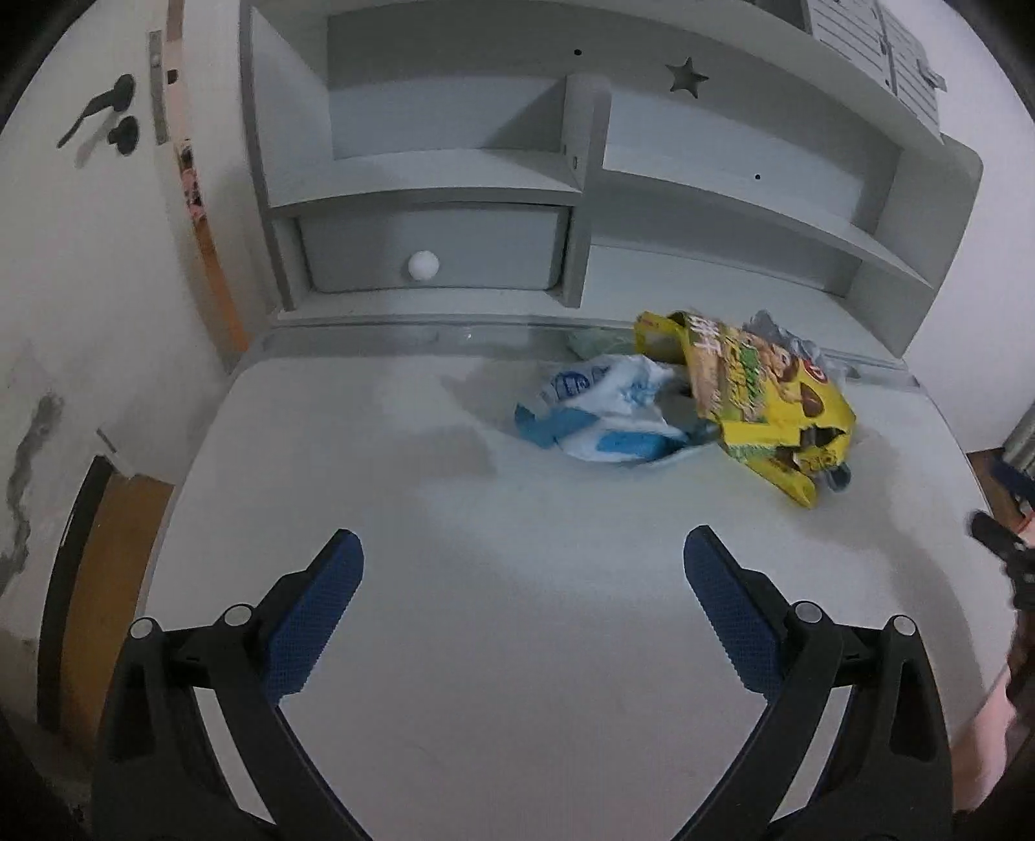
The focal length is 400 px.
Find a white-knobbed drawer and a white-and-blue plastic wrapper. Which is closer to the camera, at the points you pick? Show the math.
White-knobbed drawer: pixel (501, 246), depth ≈ 29.8 cm
White-and-blue plastic wrapper: pixel (598, 410), depth ≈ 18.4 cm
Comparison: 18.4 < 29.8
Answer: white-and-blue plastic wrapper
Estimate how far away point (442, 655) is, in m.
0.155
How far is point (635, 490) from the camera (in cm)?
21.8
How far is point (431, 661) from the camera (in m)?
0.153
